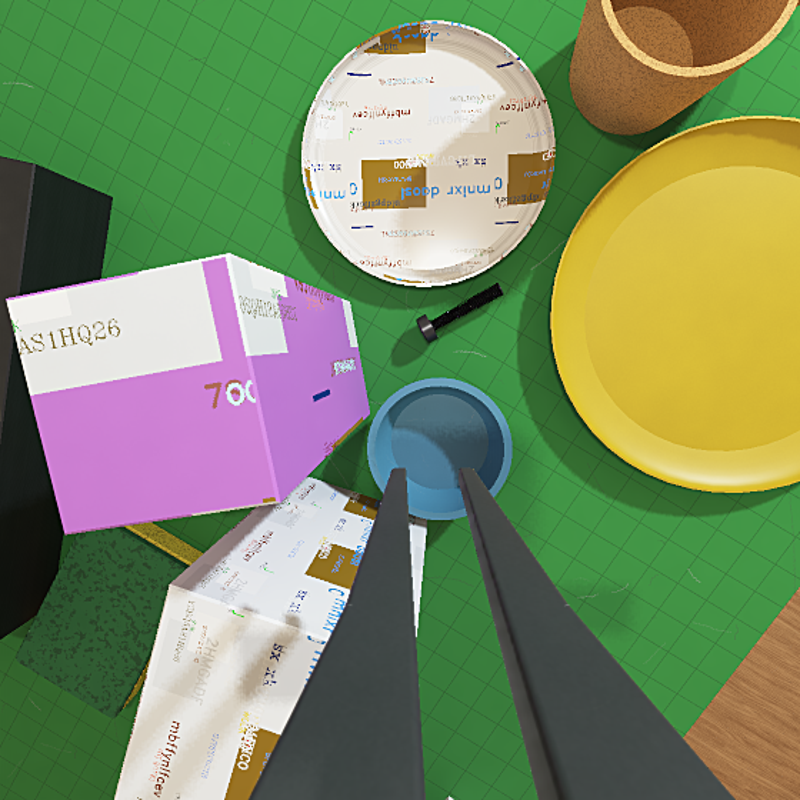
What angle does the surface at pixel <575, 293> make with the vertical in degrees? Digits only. 69
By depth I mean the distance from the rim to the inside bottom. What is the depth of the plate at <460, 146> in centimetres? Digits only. 0.8
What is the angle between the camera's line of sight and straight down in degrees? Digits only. 8
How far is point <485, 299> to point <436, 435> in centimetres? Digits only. 7.9
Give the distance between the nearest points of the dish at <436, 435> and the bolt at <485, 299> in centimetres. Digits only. 2.0
